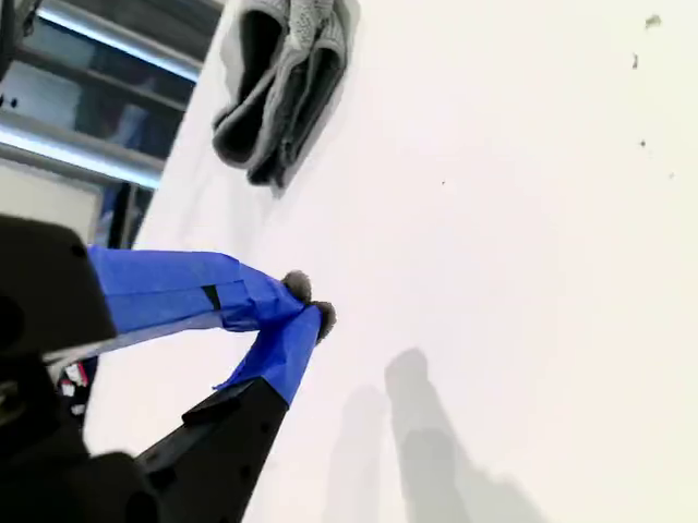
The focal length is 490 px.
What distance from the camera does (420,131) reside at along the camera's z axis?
159 millimetres

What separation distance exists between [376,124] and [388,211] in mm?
41

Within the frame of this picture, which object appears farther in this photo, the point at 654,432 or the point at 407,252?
the point at 407,252

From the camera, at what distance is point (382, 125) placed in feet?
0.592

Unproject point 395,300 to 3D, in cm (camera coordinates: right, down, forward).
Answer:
(1.3, 1.2, 14.9)

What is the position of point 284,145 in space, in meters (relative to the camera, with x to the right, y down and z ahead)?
(-0.033, -0.056, 0.239)

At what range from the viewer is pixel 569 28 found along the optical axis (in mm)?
118

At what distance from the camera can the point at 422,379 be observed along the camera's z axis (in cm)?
13.1

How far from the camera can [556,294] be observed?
10.4cm

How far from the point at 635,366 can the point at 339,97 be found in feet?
0.552

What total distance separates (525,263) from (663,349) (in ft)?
0.113

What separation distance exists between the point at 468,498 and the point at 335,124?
0.158 m

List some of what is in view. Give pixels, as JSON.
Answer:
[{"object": "towel", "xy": [278, 75]}]

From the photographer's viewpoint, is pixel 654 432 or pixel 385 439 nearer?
pixel 654 432

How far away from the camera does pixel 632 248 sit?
0.093 m

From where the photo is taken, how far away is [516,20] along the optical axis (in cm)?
13.4

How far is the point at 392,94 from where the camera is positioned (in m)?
0.180
